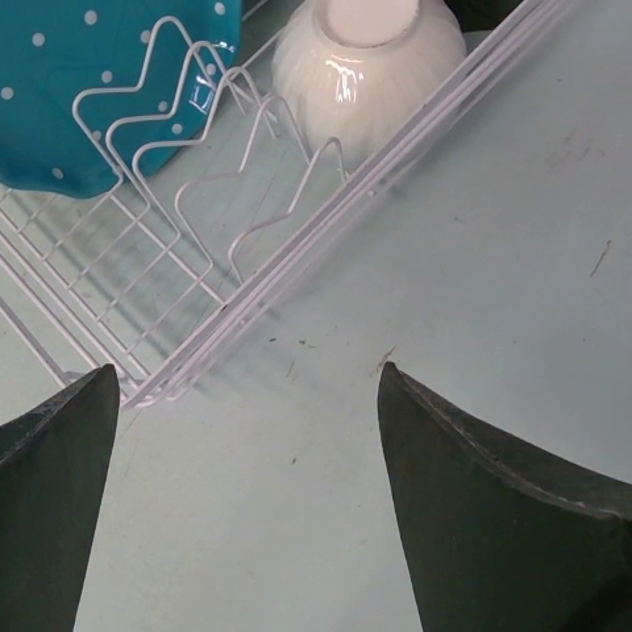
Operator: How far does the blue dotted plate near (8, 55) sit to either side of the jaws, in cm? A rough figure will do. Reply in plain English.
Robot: 13 cm left to line up with the blue dotted plate.
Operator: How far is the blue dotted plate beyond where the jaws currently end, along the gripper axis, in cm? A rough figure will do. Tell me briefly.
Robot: 21 cm.
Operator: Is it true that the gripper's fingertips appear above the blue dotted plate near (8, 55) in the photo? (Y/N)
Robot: N.
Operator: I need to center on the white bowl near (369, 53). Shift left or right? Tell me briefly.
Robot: Right!
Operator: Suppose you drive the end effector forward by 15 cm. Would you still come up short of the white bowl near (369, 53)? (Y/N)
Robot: Y
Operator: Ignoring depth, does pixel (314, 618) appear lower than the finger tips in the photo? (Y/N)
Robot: Y.
